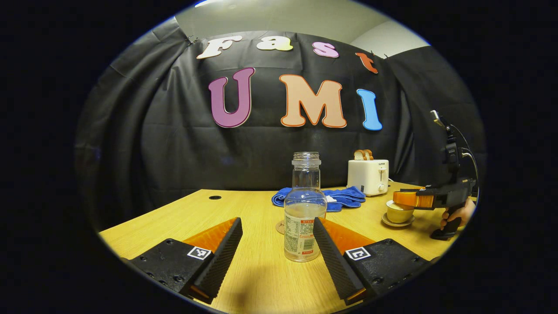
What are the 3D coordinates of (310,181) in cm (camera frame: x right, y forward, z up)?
(4.2, 17.6, -3.1)

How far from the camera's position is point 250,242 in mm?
232

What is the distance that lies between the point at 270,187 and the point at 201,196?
33.0cm

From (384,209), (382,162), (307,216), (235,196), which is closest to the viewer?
(307,216)

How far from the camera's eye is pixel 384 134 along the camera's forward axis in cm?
68.7

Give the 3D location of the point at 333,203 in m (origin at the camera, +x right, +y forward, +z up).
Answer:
(0.171, 0.389, -0.151)

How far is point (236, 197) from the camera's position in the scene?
1.800ft

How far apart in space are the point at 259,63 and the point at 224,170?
0.686 meters

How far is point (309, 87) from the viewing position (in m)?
0.618

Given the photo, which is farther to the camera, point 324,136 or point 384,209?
point 324,136

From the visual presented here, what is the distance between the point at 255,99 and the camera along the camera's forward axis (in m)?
0.612

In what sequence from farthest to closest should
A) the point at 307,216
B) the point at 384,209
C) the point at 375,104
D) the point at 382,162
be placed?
the point at 375,104 → the point at 382,162 → the point at 384,209 → the point at 307,216

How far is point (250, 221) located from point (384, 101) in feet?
3.499

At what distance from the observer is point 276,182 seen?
65.8 centimetres

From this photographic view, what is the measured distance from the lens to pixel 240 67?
0.586 meters

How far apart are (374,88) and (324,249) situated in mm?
1036

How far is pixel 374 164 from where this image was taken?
0.455 m

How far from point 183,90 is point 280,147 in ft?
2.231

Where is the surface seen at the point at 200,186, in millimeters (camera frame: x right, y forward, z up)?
(-416, 647, -163)

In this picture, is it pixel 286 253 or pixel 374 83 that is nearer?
pixel 286 253

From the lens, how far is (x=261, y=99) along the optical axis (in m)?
0.614

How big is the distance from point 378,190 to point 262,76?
0.806m
